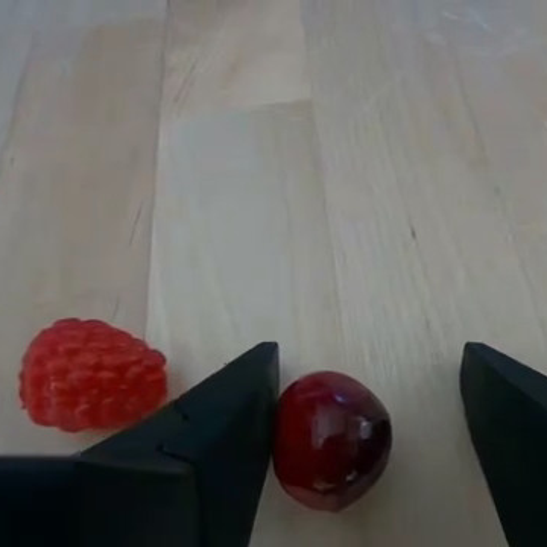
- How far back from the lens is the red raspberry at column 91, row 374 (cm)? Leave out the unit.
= 9.0
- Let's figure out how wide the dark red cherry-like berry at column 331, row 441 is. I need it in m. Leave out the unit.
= 0.022
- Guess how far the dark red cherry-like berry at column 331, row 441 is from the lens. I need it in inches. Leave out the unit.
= 3.4
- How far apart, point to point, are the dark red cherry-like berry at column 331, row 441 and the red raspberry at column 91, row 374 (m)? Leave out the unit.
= 0.045
